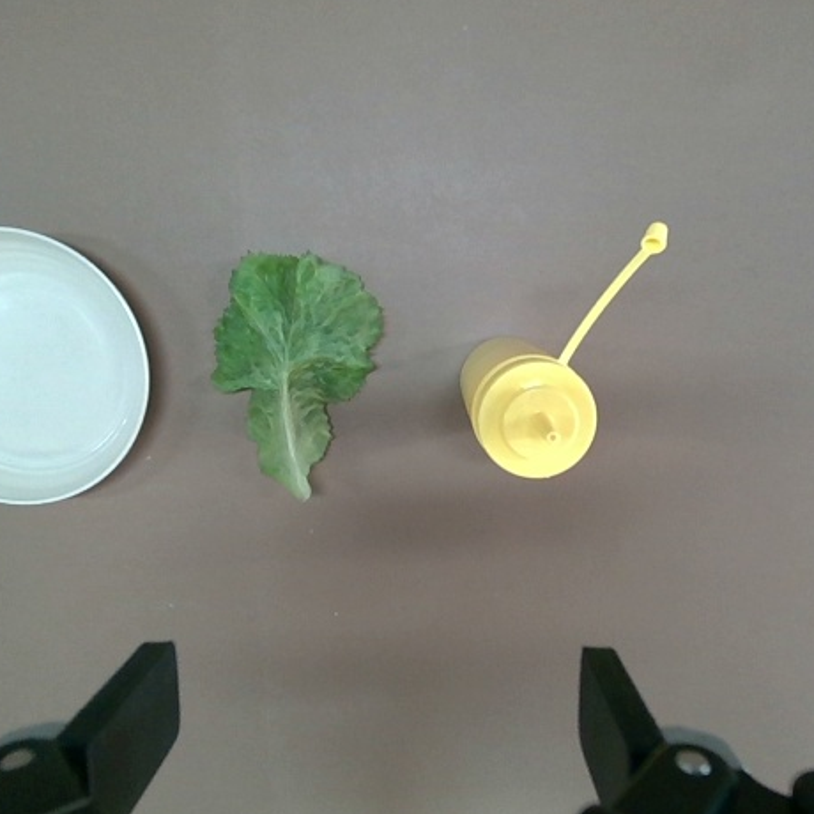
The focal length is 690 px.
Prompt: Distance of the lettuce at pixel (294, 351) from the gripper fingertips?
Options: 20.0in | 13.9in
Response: 13.9in

